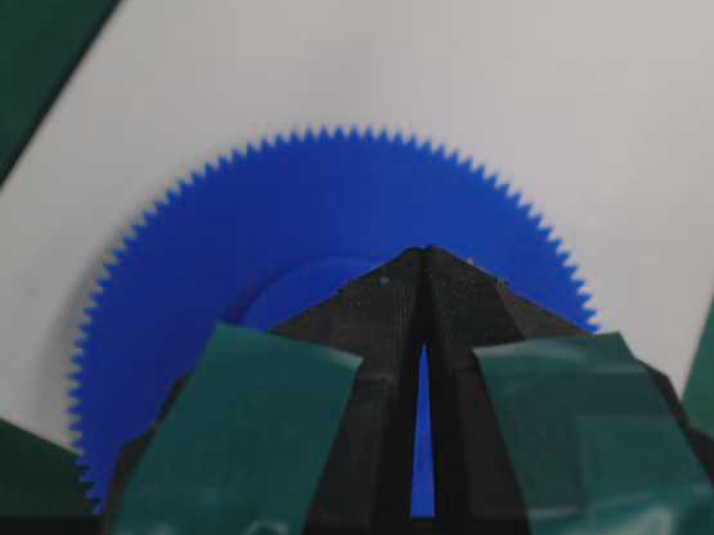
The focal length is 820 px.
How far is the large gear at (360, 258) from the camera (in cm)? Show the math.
Real size ≈ 13.7 cm
Edge pixels: (77, 363), (519, 200)
Apparent size = √((519 − 77)² + (363 − 200)²) = 471 px
Distance from the camera = focal length × real size ÷ apparent size = 820 × 13.7 ÷ 471 = 23.9 cm
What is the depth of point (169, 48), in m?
0.26
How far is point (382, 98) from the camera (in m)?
0.27
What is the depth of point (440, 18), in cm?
27.6
